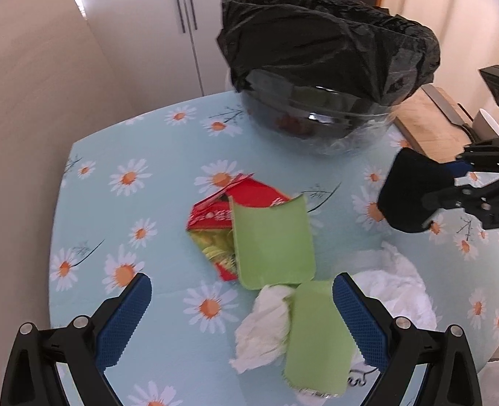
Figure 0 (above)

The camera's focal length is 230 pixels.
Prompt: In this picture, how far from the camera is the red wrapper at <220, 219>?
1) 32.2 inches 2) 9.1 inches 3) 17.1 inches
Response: 2)

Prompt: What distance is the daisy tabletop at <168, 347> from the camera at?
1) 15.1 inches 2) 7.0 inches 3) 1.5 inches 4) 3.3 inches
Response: 2)

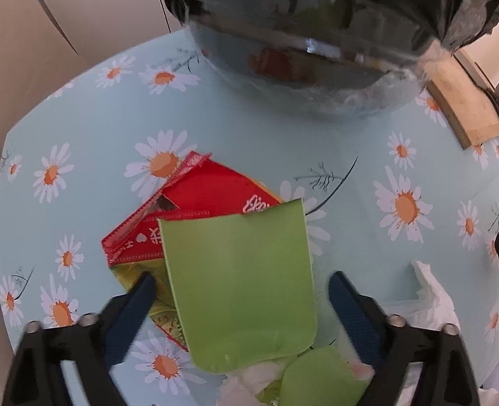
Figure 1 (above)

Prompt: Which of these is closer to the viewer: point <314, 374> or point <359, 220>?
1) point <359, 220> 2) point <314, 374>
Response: 2)

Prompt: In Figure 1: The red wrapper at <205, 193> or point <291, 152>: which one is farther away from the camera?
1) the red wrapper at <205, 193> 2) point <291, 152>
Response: 2)

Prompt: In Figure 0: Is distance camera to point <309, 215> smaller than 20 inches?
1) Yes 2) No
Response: 1)

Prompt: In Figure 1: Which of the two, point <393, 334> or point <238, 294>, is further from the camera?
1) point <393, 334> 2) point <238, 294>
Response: 2)

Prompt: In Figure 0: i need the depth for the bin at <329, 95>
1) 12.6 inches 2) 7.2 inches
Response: 2)

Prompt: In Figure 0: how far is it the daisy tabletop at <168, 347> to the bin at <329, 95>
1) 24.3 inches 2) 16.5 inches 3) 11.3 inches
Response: 3)

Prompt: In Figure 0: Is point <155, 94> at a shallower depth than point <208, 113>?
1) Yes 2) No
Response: 2)

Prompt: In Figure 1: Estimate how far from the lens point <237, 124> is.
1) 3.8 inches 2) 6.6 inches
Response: 2)

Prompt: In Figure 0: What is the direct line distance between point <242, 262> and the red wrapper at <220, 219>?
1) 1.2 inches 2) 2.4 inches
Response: 2)

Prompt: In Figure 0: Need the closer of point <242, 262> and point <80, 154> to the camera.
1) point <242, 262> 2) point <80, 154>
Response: 1)

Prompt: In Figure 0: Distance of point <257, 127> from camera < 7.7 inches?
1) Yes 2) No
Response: 2)

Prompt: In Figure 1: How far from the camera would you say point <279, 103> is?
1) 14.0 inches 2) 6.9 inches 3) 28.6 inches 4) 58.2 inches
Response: 2)

